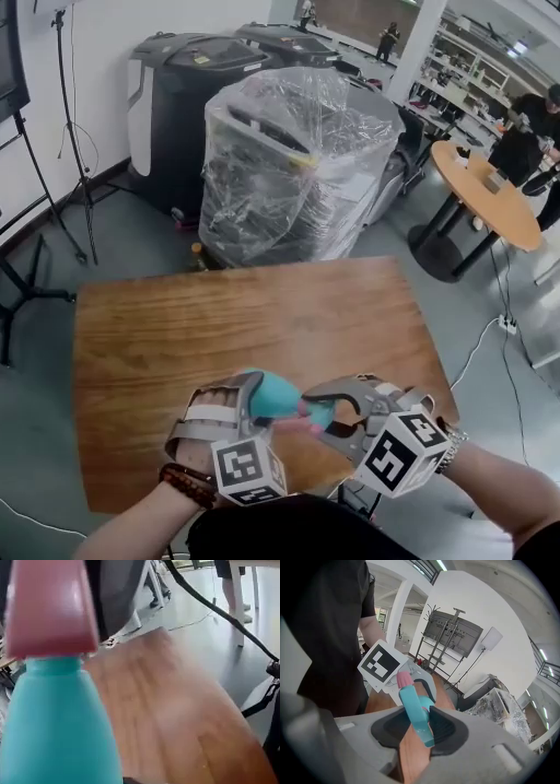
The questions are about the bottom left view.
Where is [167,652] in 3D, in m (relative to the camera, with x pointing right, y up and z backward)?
(0.078, 0.057, -0.507)

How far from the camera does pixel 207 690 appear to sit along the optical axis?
36.3cm

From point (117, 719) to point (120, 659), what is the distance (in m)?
0.245

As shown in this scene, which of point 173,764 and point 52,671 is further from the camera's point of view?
point 173,764

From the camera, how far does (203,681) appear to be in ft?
1.264

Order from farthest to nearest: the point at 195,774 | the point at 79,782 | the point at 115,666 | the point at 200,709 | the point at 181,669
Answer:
the point at 115,666 > the point at 181,669 > the point at 200,709 > the point at 195,774 > the point at 79,782

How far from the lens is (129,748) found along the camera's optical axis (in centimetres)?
29.6

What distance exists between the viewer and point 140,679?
44.9 centimetres

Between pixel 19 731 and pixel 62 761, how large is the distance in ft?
0.070

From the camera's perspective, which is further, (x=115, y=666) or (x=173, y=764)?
(x=115, y=666)

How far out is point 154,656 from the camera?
20.12 inches

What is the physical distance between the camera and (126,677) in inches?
18.65

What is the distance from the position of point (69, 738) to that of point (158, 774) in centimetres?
24.6

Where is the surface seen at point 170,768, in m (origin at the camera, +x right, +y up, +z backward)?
(0.059, -0.149, -0.253)

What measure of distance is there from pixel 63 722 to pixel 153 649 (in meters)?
0.499

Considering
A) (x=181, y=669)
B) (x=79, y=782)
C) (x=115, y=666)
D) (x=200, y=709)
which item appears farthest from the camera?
(x=115, y=666)

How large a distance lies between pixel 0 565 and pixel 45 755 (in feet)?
0.255

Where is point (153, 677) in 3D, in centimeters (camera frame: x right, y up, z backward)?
(3.3, -1.5, -43.8)

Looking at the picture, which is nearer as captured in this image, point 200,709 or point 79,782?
point 79,782

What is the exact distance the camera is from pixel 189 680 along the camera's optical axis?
1.304 feet

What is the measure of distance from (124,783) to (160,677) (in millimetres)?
369

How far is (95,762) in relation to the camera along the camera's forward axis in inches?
2.24

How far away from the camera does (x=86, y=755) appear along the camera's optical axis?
2.16 inches
